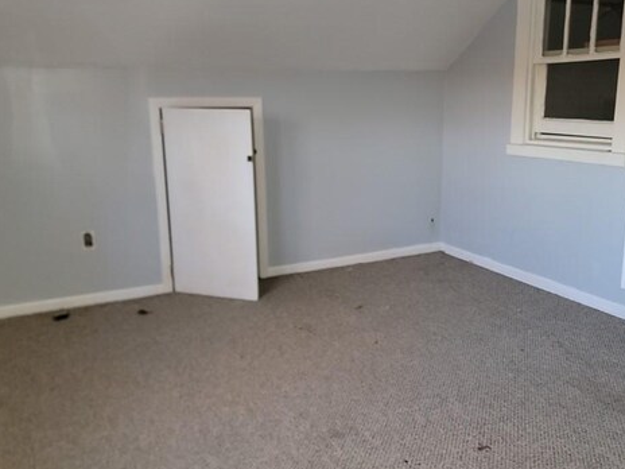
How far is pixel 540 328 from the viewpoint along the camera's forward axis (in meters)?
3.08

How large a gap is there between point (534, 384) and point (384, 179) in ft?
6.65

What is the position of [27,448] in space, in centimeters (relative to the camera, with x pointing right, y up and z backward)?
(-101, -76, -220)

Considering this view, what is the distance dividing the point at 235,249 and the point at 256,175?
0.54 m

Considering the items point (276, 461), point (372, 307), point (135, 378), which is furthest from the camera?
point (372, 307)

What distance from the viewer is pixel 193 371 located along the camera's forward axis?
273 centimetres

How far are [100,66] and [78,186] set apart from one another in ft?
2.21

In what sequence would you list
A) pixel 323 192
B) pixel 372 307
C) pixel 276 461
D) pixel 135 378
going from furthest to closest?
pixel 323 192
pixel 372 307
pixel 135 378
pixel 276 461

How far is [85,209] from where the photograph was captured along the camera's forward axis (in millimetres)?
3483

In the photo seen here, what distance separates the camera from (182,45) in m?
3.31

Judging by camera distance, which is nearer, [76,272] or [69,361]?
[69,361]

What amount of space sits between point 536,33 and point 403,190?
4.50 ft

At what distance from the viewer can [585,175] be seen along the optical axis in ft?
10.6

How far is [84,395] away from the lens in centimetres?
255

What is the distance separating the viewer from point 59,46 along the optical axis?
3.12m

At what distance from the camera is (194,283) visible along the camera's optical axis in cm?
371

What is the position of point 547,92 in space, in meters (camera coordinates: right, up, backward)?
(1.41, 0.85, -3.55)

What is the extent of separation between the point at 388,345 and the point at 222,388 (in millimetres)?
836

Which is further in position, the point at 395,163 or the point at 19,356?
the point at 395,163

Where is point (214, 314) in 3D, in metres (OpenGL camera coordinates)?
(-0.54, -0.45, -3.39)

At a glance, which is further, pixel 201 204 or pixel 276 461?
pixel 201 204

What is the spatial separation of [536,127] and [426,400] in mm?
1989

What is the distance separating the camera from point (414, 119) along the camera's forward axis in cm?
420
